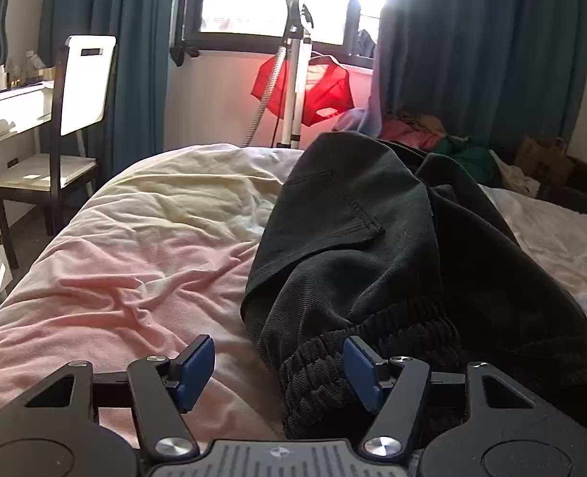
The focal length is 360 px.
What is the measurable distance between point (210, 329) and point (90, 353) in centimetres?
10.5

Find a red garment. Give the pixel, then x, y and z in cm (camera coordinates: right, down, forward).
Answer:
[329, 90], at (15.1, -61.2, 140.1)

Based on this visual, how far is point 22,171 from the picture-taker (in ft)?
4.00

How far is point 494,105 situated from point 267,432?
2030 mm

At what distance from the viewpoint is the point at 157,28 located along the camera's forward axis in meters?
1.51

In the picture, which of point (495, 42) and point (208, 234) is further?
point (495, 42)

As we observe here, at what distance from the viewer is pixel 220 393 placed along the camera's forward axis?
243 millimetres

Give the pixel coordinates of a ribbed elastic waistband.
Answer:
[325,379]

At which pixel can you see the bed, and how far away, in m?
(124, 269), 0.350 m

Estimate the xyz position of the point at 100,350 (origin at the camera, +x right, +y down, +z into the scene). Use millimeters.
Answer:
(-155, 89, 251)

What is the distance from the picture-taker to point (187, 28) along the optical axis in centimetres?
167.6

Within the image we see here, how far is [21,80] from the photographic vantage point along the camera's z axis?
3.995ft

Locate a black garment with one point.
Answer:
(372,230)

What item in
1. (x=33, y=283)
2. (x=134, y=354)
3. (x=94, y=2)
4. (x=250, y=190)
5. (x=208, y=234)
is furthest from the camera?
(x=94, y=2)

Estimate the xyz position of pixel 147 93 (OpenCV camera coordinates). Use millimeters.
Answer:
(-732, -751, 1632)

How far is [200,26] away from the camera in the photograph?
1.70 m

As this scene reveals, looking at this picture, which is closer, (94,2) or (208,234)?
(208,234)

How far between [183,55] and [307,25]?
2.724 ft

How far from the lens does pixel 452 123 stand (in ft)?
5.82

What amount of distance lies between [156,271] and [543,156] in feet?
6.64

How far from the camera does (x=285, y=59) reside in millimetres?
1238
